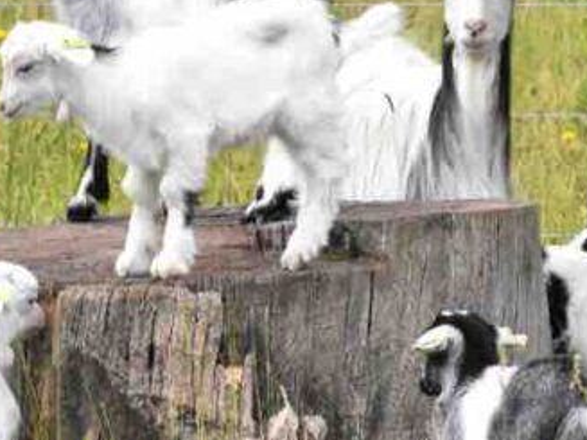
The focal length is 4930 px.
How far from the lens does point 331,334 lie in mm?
11207

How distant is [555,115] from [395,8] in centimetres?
517

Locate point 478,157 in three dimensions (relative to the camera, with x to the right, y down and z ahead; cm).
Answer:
(50, -17, 1324)

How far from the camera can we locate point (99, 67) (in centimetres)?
1045

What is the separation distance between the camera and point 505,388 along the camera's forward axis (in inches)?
408

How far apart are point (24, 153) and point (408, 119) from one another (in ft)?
10.5

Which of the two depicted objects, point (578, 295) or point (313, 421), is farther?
point (578, 295)

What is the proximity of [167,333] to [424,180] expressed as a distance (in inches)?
112

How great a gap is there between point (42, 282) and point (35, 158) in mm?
5968

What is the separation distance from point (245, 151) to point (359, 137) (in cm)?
378

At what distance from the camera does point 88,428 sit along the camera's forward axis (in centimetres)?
1089

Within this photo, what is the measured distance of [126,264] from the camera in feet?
35.9

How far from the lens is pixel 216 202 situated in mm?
16867

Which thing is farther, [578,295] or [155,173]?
[578,295]

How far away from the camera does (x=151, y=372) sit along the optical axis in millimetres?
10778

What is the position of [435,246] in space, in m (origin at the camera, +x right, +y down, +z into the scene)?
(0.33, 0.06, 11.64)

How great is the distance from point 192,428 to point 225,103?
737 millimetres

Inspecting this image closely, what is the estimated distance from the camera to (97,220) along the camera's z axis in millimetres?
12973

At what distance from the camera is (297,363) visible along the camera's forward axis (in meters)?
11.1

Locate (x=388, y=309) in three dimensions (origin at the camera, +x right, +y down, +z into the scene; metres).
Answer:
(0.22, 0.21, 11.40)
